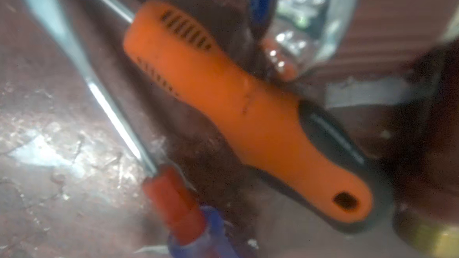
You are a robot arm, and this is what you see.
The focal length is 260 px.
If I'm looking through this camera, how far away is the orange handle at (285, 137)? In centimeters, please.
Along the camera's viewing axis, the orange handle at (285, 137) is 6.6 centimeters out.
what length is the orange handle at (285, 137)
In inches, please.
In the real world, the longest dimension of the orange handle at (285, 137) is about 3.1 inches.
